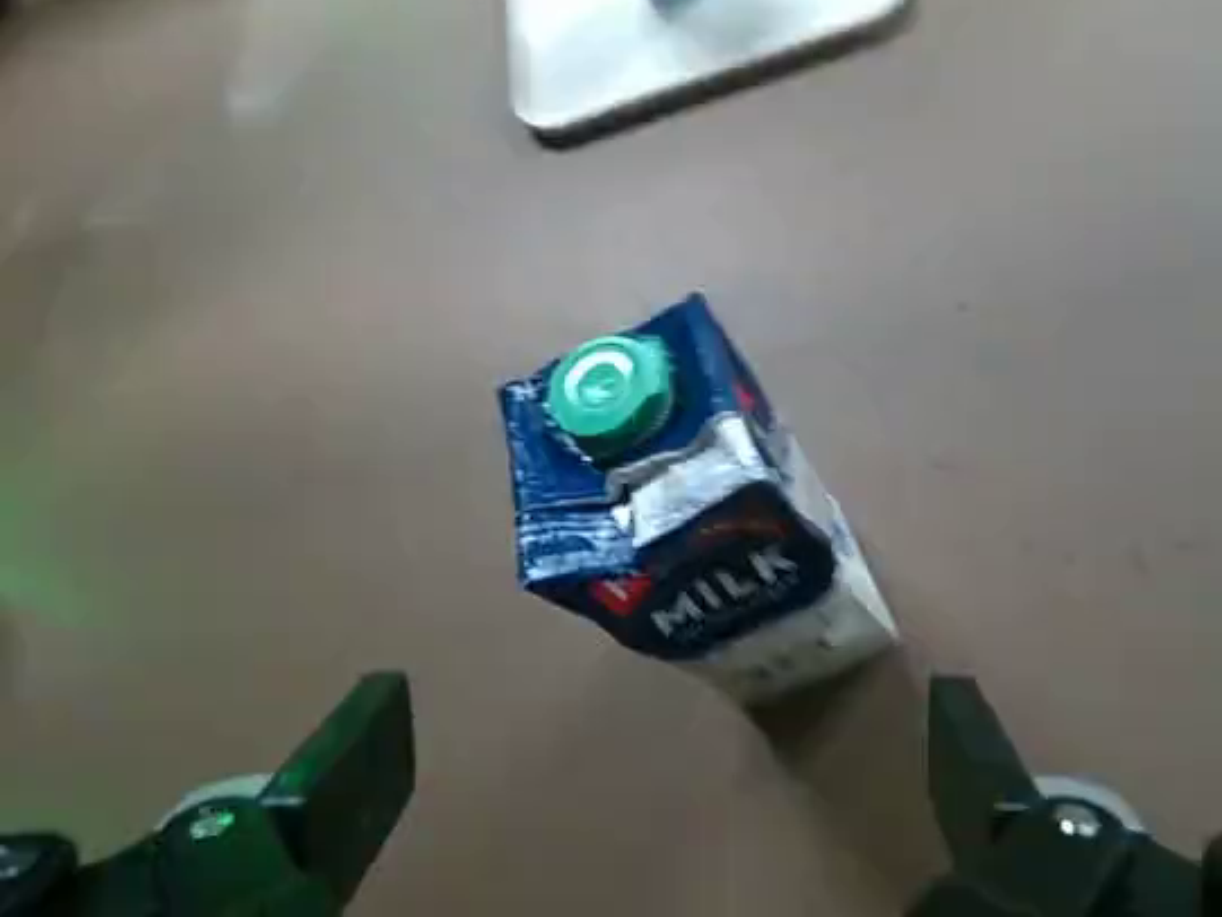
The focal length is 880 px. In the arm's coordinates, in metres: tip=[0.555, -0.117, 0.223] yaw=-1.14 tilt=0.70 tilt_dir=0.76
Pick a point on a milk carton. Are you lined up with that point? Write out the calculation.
Milk carton: pixel (678, 511)
Where the gripper would land if lowered vertically: (861, 802)
Offset right in the image ≈ -0.011 m
Offset up in the image ≈ 0.046 m
Image right, in the arm's axes = (cos(yaw), sin(yaw)) = (cos(-1.14), sin(-1.14)) = (0.418, -0.909)
Image up, in the arm's axes = (-sin(yaw), cos(yaw)) = (0.909, 0.418)
Move = offset right * image right + offset up * image up = -0.011 * (0.418, -0.909) + 0.046 * (0.909, 0.418) = (0.037, 0.029) m
New position = tip + move = (0.555, -0.117) + (0.037, 0.029) = (0.592, -0.088) m
Distance to move = sqrt(0.037^2 + 0.029^2) = 0.047 m
Lined up (within 0.02 m)? 0.047 >= 0.02, so no
